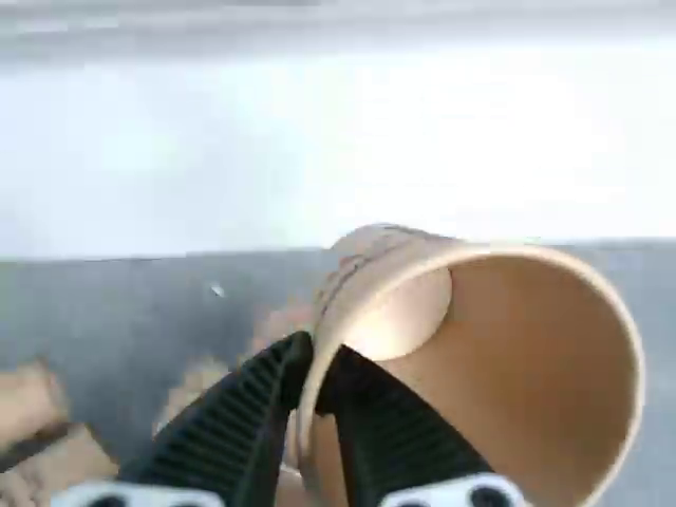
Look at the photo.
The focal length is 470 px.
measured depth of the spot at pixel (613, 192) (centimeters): 43.4
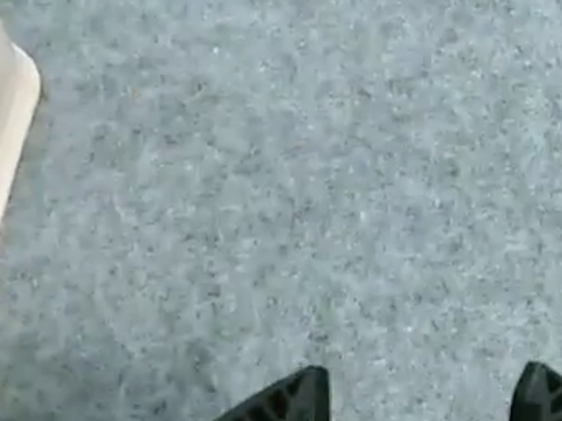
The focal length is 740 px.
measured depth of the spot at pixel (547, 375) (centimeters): 11.6
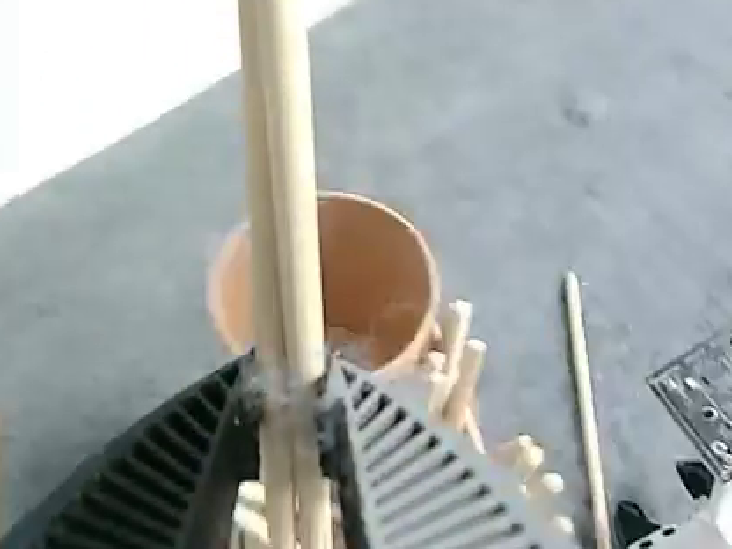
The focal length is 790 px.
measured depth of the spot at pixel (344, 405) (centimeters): 11.5
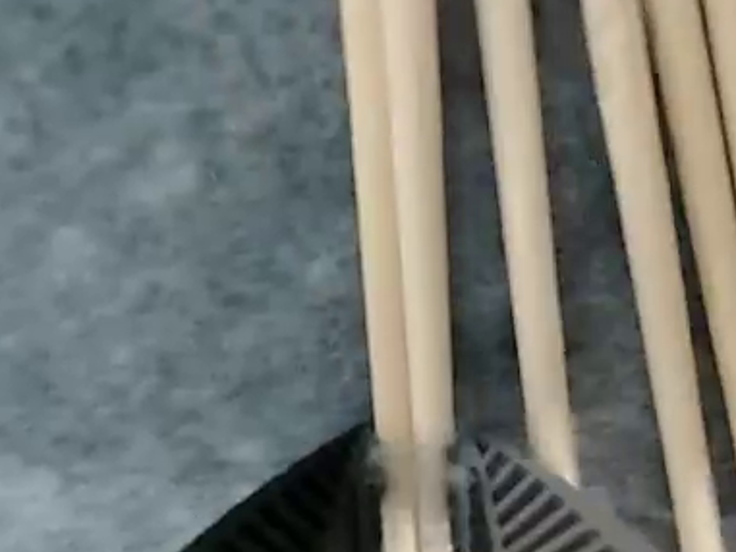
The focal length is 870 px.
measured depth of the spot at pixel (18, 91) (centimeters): 11.3
